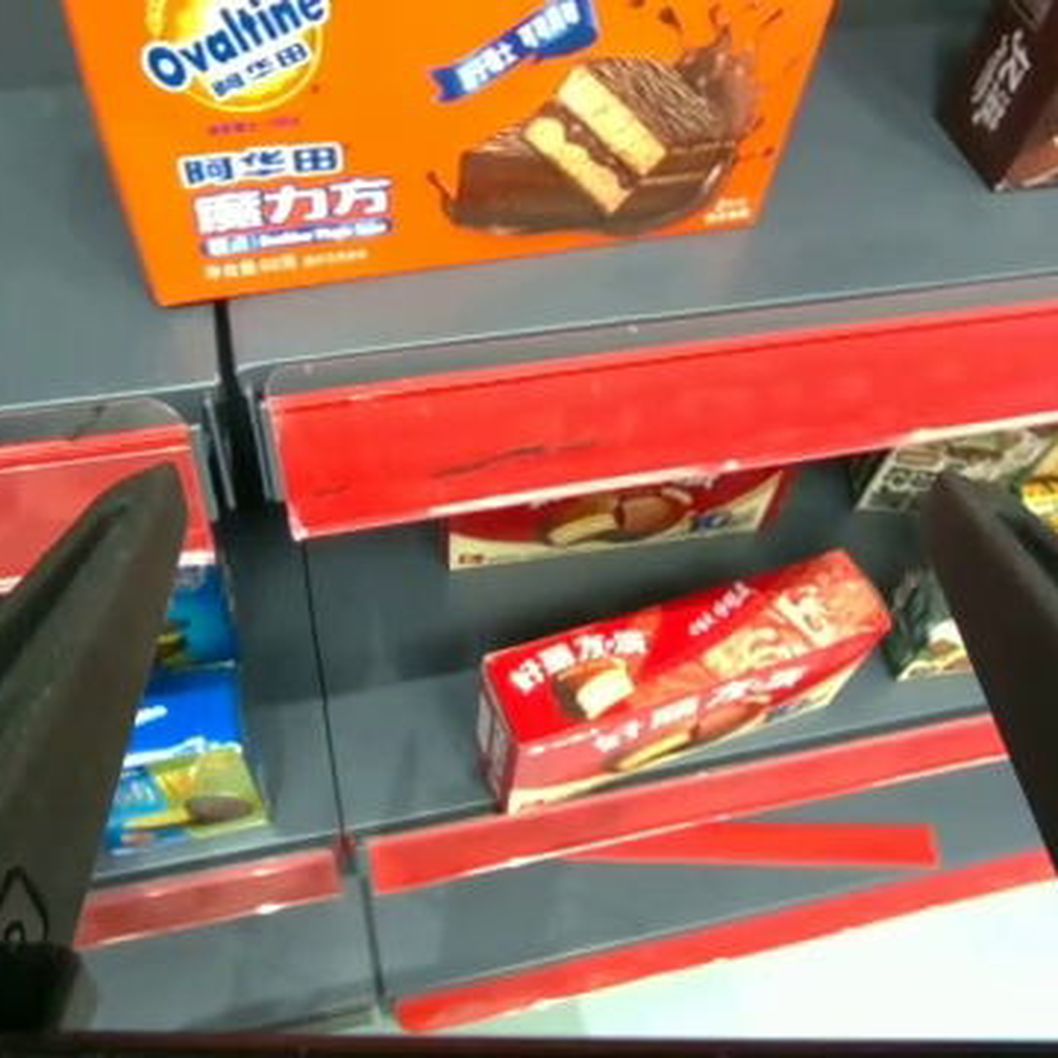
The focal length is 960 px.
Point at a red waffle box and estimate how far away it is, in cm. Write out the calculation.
Location: (662, 680)
Edge pixels: (479, 740), (887, 619)
Size in the image = √((887 - 479)² + (740 - 619)²) = 426 px
True size ≈ 25.5 cm
Distance = focal length · true size / size in the image = 960 · 25.5 / 426 = 57.5 cm
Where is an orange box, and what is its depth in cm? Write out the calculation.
Location: (357, 136)
Edge pixels: (110, 152), (777, 152)
Size in the image = 777 - 110 = 667 px
True size ≈ 17.2 cm
Distance = focal length · true size / size in the image = 960 · 17.2 / 667 = 24.8 cm
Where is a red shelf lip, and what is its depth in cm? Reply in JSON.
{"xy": [409, 451], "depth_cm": 25.9}
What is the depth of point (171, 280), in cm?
25.1
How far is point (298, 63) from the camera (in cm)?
21.1
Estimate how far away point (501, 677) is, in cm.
52.8
